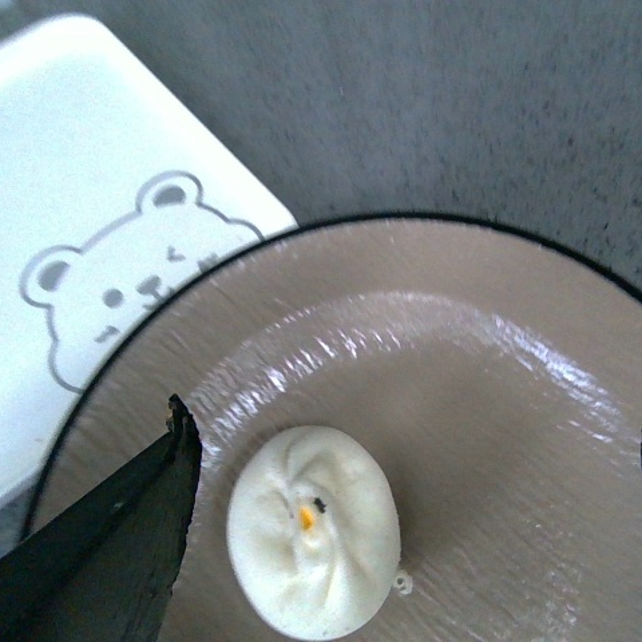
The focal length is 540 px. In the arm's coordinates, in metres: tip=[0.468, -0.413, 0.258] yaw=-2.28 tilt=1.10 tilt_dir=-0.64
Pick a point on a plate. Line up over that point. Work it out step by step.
Plate: pixel (496, 371)
Where the gripper would land: (424, 532)
Error right in the image ≈ 0.027 m
Error up in the image ≈ 0.051 m
Image right, in the arm's axes = (cos(yaw), sin(yaw)) = (cos(-2.28), sin(-2.28)) = (-0.651, -0.759)
Image up, in the arm's axes = (-sin(yaw), cos(yaw)) = (0.759, -0.651)
Move = error right × image right + error up × image up = 0.027 × (-0.651, -0.759) + 0.051 × (0.759, -0.651) = (0.021, -0.054) m
New position = tip + move = (0.468, -0.413) + (0.021, -0.054) = (0.489, -0.467) m
Length of the move = √(0.021² + (-0.054)²) = 0.058 m
Already lined up (within 0.02 m)? 0.058 ≥ 0.02, so no
